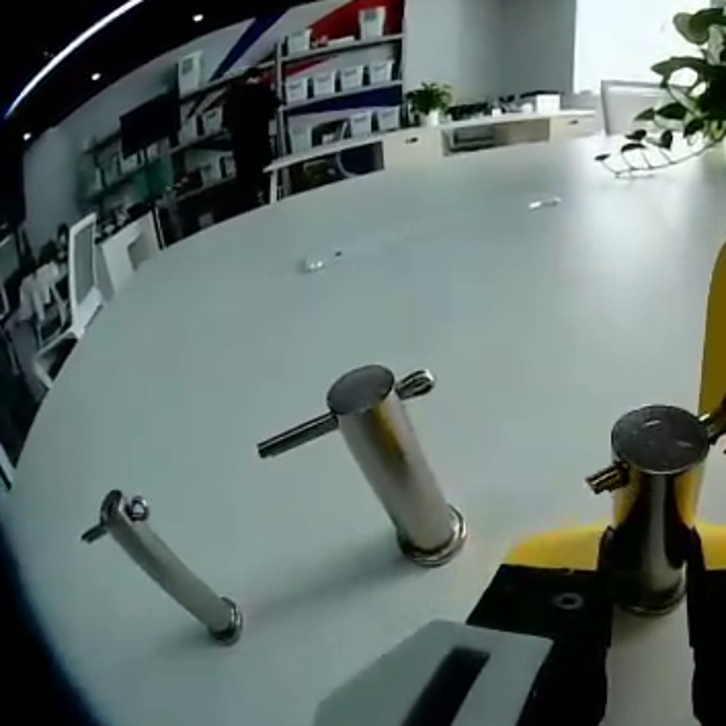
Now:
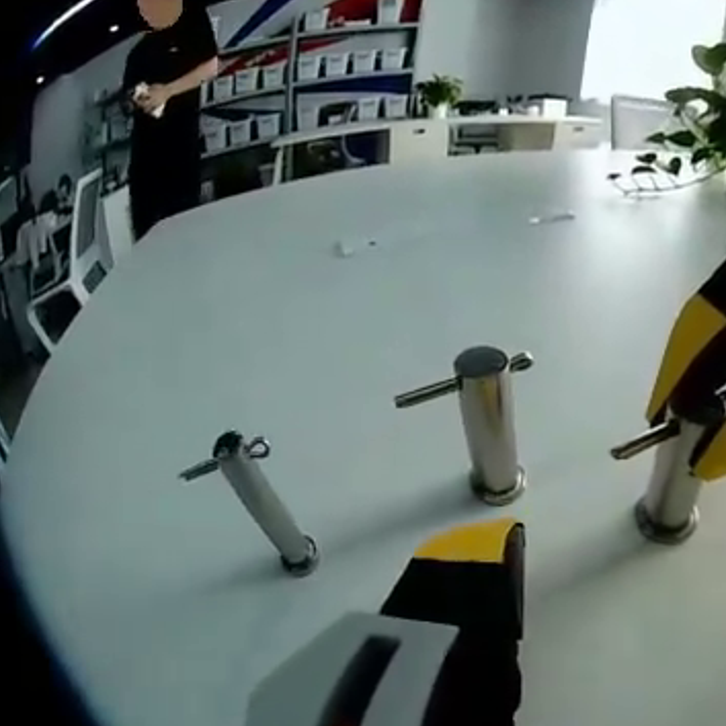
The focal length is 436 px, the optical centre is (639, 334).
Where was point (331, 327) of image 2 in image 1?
[281, 350]
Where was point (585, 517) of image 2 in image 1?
hidden
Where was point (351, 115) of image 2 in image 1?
[344, 132]
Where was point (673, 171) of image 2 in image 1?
[665, 145]
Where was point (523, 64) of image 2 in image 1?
[512, 64]
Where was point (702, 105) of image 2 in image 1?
[690, 74]
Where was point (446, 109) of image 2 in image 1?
[438, 116]
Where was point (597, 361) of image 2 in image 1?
[570, 365]
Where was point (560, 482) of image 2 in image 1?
[511, 533]
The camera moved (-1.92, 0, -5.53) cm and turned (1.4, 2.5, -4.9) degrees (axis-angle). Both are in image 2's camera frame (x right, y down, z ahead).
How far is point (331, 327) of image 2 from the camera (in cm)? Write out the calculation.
In image 1: (281, 350)
Lens distortion: too large to triangulate
Estimated depth ~ 25.5 cm
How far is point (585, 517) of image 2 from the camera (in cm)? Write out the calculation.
In image 1: hidden, so can't triangulate
Estimated depth ~ 16.8 cm
